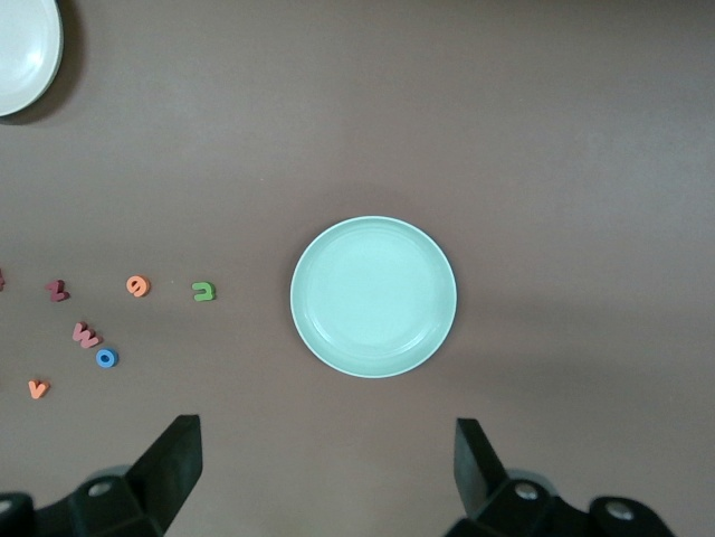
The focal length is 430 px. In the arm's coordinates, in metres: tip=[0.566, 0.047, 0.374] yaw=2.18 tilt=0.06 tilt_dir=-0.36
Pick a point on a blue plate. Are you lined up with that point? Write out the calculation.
Blue plate: at (373, 288)
Going straight down, the gripper lands at: (364, 273)
Offset right in the image ≈ 0.011 m
Offset up in the image ≈ -0.019 m
Image right, in the arm's axes = (cos(yaw), sin(yaw)) = (cos(2.18), sin(2.18)) = (-0.572, 0.820)
Image up, in the arm's axes = (-sin(yaw), cos(yaw)) = (-0.820, -0.572)
Move = offset right * image right + offset up * image up = 0.011 * (-0.572, 0.820) + (-0.019) * (-0.820, -0.572) = (0.009, 0.020) m
New position = tip + move = (0.566, 0.047) + (0.009, 0.020) = (0.575, 0.067) m
Distance to move = sqrt(0.009^2 + 0.020^2) = 0.022 m
Lined up (within 0.02 m)? 0.022 >= 0.02, so no
